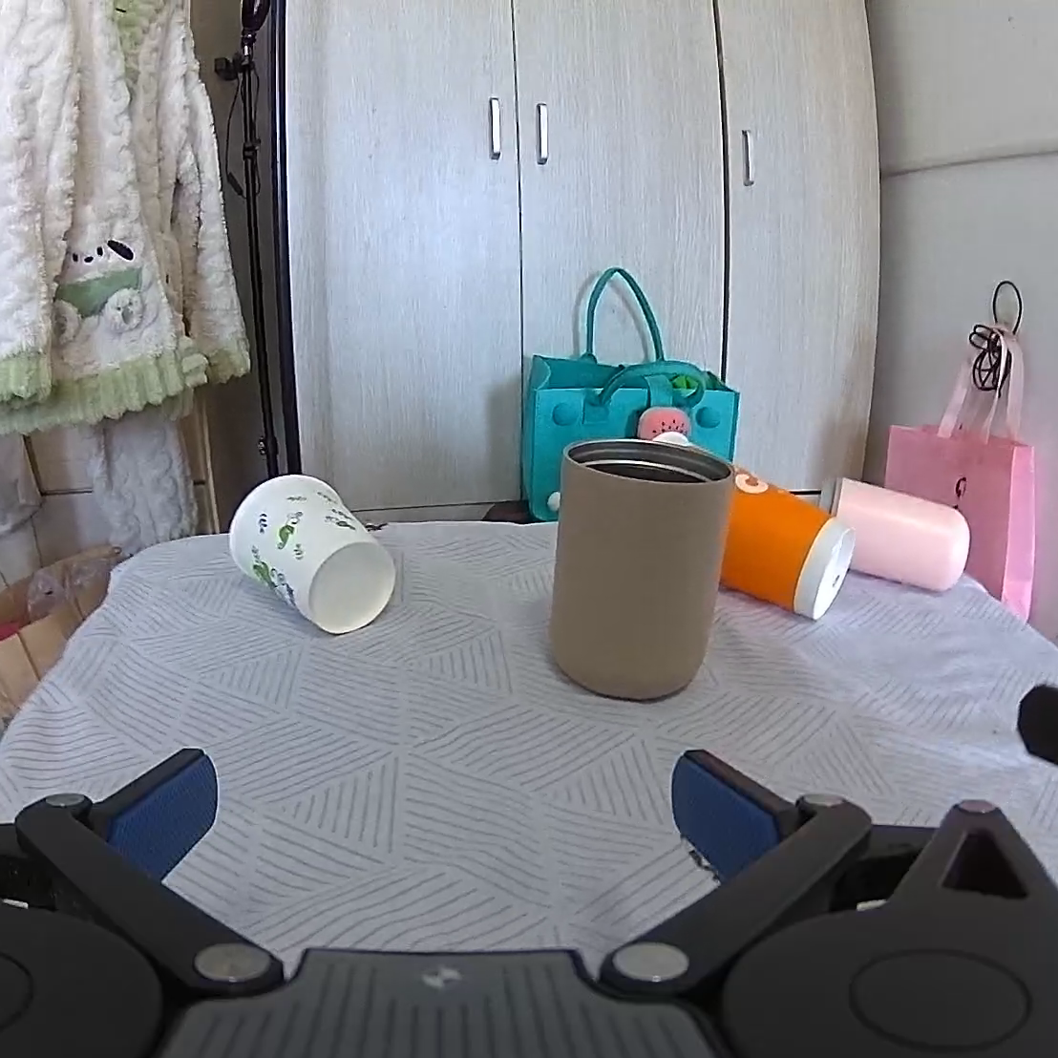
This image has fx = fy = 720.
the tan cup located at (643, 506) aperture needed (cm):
7.2
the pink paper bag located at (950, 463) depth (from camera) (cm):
87.6
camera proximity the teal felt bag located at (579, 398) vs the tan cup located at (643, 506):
tan cup
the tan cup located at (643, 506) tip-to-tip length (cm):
11.8
